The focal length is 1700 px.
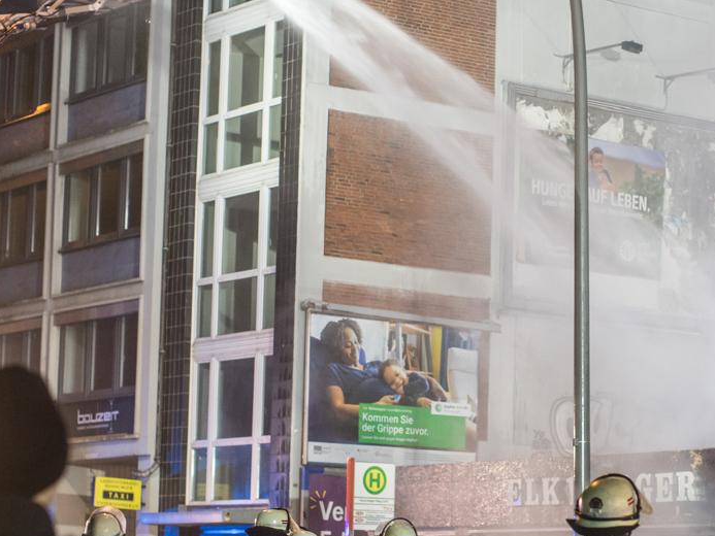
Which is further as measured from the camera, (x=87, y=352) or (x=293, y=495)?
(x=87, y=352)

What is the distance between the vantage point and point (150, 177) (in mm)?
33368

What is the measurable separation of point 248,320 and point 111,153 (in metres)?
5.20

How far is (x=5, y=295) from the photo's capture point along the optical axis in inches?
1457

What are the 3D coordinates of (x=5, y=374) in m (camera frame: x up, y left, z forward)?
(-0.19, 0.63, 3.16)

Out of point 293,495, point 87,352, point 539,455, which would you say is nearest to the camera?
point 539,455

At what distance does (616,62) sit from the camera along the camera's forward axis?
111 ft

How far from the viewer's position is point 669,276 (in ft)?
110

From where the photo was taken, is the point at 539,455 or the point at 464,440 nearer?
the point at 539,455

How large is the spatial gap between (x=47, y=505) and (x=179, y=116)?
3039cm

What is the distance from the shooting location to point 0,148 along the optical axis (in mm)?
38073

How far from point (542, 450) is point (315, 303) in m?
5.54

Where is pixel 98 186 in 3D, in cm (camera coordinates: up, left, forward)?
(165, 520, 3520)

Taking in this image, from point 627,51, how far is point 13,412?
2988 cm

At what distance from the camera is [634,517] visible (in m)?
6.34

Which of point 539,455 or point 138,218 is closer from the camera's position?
point 539,455

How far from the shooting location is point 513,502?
80.4 feet

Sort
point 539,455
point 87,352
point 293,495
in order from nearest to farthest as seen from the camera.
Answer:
point 539,455, point 293,495, point 87,352

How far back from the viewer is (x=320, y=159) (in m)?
30.9

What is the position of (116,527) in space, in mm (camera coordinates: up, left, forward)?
(-1598, 1476, 10623)

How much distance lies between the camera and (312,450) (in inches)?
1159

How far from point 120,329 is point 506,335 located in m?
7.66

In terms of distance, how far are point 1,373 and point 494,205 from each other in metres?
29.5
